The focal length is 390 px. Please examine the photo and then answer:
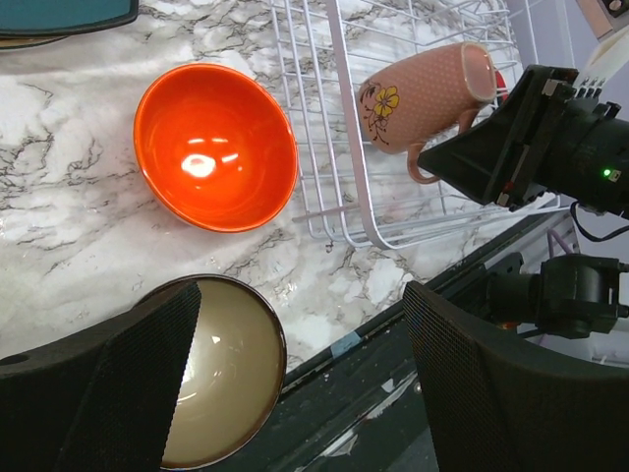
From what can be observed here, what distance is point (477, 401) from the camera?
0.083 m

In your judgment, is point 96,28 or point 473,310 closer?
point 96,28

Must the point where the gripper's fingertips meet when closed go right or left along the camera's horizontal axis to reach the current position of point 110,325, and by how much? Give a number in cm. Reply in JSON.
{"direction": "left", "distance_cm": 4.7}

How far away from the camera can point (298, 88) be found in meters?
0.364

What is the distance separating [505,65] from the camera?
0.619 m

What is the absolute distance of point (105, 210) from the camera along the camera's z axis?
10.09 inches

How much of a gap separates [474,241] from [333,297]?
0.251 meters

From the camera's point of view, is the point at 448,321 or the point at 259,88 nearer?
the point at 448,321

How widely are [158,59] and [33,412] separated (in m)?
0.286

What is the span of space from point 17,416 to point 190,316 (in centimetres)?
7.9

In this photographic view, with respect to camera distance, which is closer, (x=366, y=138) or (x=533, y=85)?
(x=533, y=85)

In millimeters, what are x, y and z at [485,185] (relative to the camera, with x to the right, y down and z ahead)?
(131, -43, 299)

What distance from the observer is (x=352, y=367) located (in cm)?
37.0

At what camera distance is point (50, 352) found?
8.1 cm

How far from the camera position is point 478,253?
518mm

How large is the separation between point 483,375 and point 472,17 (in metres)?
0.645

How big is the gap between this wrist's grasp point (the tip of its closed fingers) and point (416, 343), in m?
0.047

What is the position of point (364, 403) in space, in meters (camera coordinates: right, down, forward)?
(0.046, 0.158, 0.373)

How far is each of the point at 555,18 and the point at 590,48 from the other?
7.6 centimetres

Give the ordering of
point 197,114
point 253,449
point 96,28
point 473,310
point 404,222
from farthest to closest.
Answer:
point 473,310 → point 404,222 → point 253,449 → point 197,114 → point 96,28

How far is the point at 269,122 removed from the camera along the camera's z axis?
0.281 m

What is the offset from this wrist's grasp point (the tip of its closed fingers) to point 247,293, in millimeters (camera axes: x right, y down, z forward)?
(-39, 16, 102)

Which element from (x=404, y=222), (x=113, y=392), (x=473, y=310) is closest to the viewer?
(x=113, y=392)

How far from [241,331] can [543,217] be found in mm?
587

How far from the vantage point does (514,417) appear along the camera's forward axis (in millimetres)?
67

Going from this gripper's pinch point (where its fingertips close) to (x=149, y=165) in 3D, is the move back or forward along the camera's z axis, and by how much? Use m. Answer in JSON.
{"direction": "forward", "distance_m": 0.082}

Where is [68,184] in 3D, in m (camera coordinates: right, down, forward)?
(-0.160, -0.036, 0.245)
